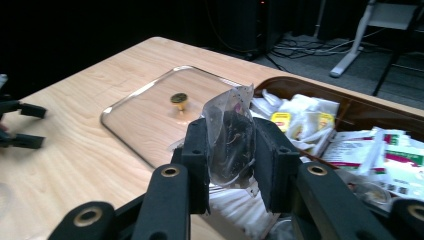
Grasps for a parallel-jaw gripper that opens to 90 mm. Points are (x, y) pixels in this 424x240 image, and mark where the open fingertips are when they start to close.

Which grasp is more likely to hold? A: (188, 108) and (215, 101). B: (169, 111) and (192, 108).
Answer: B

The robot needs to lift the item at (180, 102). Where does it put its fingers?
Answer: [[167, 110], [194, 103]]

